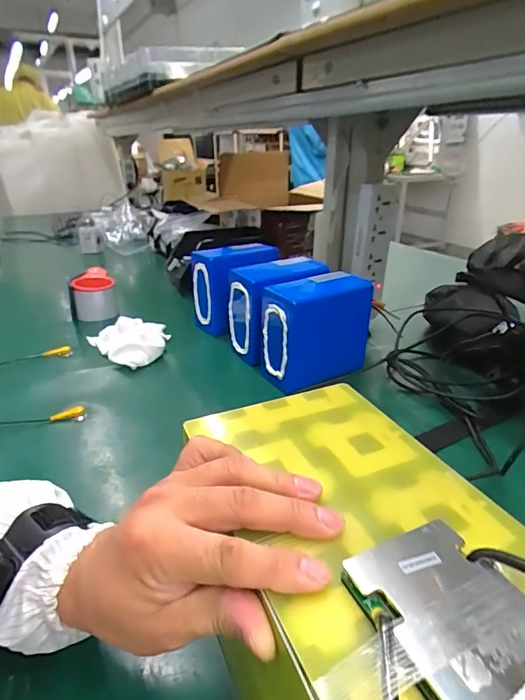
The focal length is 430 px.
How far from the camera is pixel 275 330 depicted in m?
0.607

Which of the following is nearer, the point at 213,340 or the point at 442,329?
the point at 442,329

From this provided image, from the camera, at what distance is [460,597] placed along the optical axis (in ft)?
0.581

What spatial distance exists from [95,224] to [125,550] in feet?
5.194

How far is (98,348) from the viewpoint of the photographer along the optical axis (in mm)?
730

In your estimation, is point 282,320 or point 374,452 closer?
point 374,452

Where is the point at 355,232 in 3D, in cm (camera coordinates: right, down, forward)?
(16.0, -20.4, 74.0)

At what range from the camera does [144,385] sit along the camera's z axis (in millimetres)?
633

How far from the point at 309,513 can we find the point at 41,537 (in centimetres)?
16.4

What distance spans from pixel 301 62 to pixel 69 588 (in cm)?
68.9

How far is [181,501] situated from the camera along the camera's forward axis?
0.217 metres

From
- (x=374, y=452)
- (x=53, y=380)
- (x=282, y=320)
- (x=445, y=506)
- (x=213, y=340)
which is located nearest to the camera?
(x=445, y=506)

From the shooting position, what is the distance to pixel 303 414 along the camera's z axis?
0.316 m

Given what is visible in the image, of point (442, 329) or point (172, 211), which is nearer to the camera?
point (442, 329)

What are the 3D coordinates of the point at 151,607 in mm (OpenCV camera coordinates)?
(-52, 120, 200)

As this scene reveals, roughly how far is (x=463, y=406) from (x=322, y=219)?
1.383ft

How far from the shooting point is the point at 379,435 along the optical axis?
0.956ft

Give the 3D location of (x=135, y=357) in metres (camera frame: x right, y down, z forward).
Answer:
(-0.198, 0.012, 0.668)

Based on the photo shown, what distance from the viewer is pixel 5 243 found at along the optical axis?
5.974ft

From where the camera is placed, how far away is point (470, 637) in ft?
0.535

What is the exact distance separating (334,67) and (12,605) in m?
0.638

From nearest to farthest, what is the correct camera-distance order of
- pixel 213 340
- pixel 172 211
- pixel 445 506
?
1. pixel 445 506
2. pixel 213 340
3. pixel 172 211

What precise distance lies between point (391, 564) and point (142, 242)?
5.202 ft
